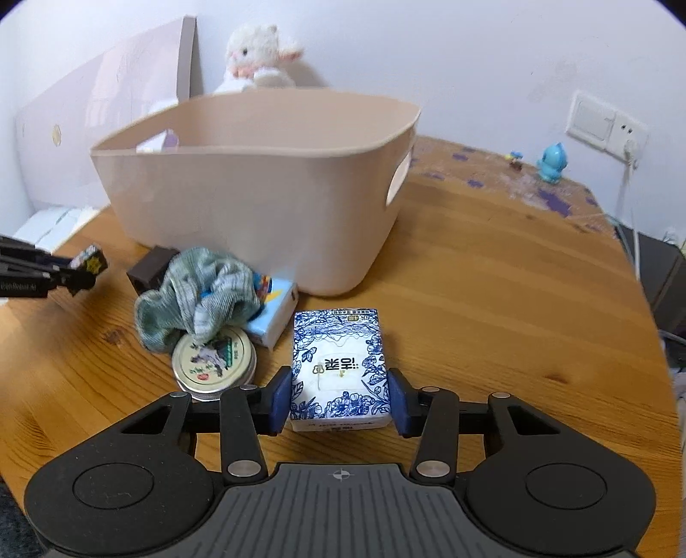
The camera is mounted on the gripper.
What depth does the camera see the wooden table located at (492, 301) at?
9.7 inches
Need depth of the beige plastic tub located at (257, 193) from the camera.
6.9 inches
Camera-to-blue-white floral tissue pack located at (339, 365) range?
5.5 inches
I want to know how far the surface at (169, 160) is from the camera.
6.8 inches
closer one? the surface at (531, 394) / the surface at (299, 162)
the surface at (299, 162)
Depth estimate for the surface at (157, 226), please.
9.6 inches
